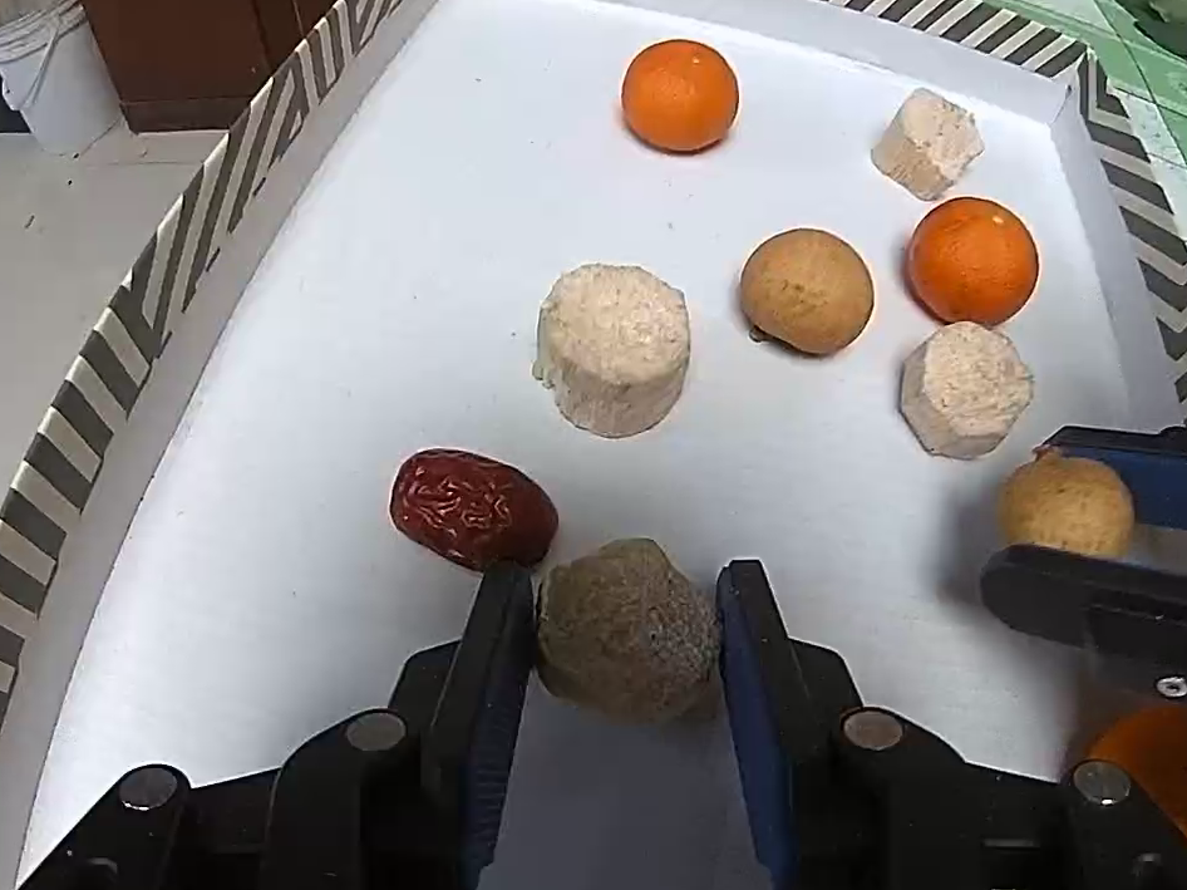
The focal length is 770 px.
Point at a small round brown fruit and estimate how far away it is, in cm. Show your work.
Location: (808, 294)
Edge pixels: (747, 262), (870, 317)
Size in the image = sqrt((870 - 747)^2 + (317 - 262)^2) = 135 px
Real size: about 2.8 cm
Distance = focal length * real size / size in the image = 770 * 2.8 / 135 = 16.0 cm
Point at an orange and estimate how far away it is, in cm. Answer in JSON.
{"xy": [675, 84], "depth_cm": 18.2}
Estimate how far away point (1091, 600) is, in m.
0.097
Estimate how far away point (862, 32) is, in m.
0.226
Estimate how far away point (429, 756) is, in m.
0.075
